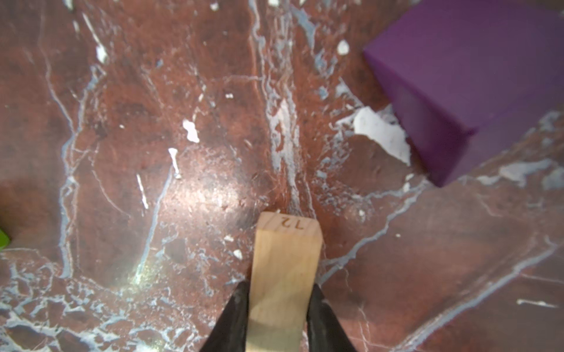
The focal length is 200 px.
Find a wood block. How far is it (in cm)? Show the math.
Pixel: (288, 238)
Edge pixels: (251, 281), (312, 287)
Apparent size = sqrt((312 - 251)^2 + (287 - 281)^2) = 61 px
Actual size ≈ 2.5 cm
Depth = focal length * actual size / apparent size = 200 * 2.5 / 61 = 8.2 cm
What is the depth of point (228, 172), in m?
0.083
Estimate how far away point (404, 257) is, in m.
0.089
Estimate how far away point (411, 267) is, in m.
0.090
